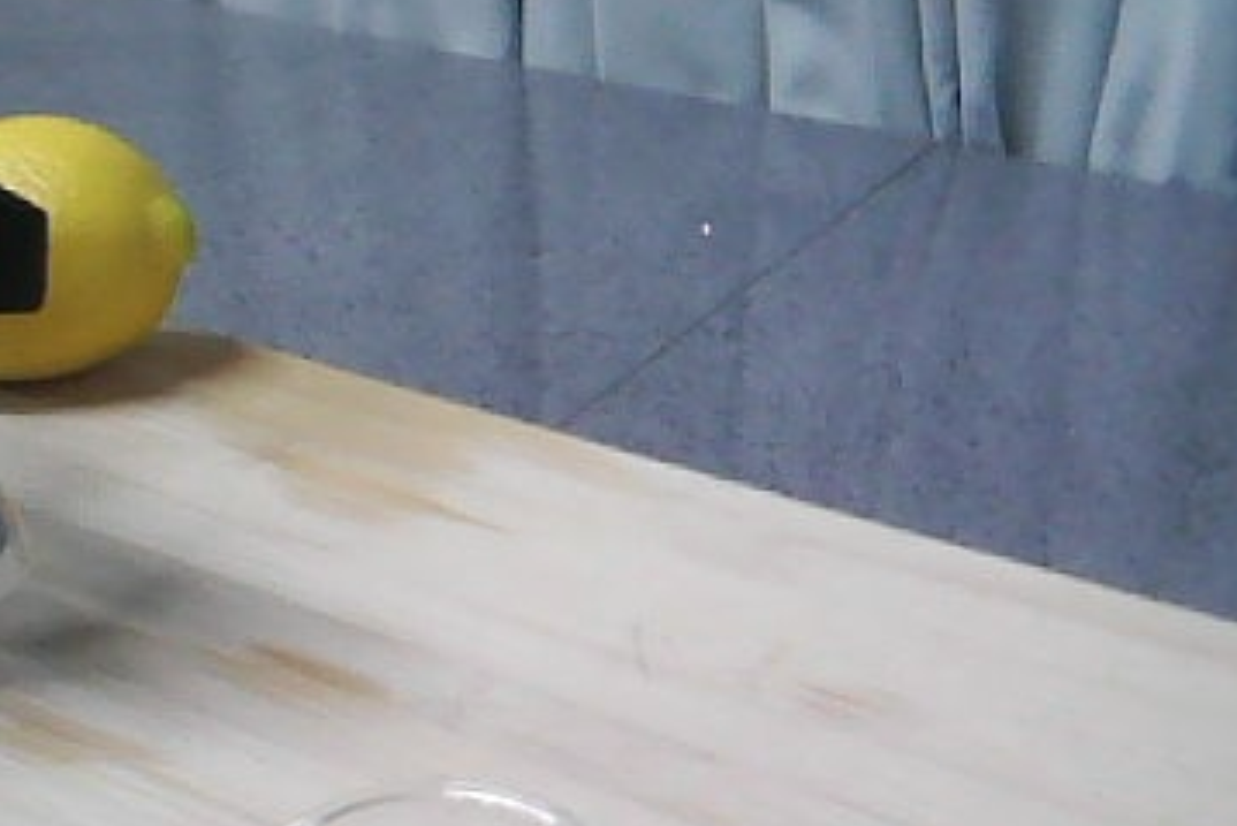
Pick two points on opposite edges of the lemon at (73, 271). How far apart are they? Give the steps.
True size: about 6.2 cm
Endpoints: (59, 118), (82, 366)
Size in the image = sqrt((82 - 59)^2 + (366 - 118)^2) = 249 px
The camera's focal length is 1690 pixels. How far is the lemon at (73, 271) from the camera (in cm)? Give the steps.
Depth = focal length * true size / size in the image = 1690 * 6.2 / 249 = 42.1 cm
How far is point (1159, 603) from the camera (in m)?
0.402
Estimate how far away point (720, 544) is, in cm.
38.7
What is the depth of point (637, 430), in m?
0.474
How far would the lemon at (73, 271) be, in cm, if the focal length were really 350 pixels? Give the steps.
Depth = focal length * true size / size in the image = 350 * 6.2 / 249 = 8.7 cm
